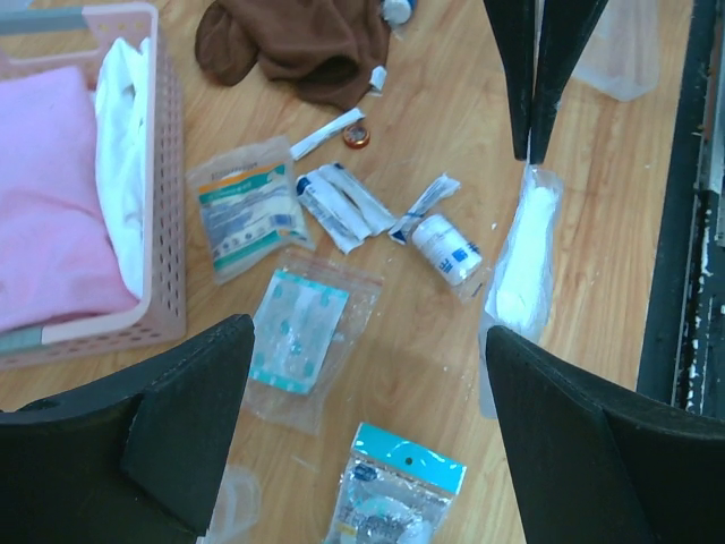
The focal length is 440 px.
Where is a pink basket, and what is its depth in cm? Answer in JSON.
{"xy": [156, 320], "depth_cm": 29.3}
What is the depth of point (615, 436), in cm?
7.0
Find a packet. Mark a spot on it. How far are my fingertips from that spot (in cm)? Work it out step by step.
Where the fingertips would meet: pixel (367, 331), depth ≈ 14.9 cm
Packet: pixel (250, 210), depth ≈ 36.1 cm
Forward = object depth − fingertip depth = 36.1 − 14.9 = 21.2 cm
Right of the fingertips ≈ -9.6 cm
Down from the fingertips ≈ -7.2 cm
Straight-line distance = √(forward² + right² + down²) = √(21.2² + (-9.6)² + (-7.2)²) = 24.4 cm
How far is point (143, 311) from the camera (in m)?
0.27
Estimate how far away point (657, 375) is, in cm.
35.0
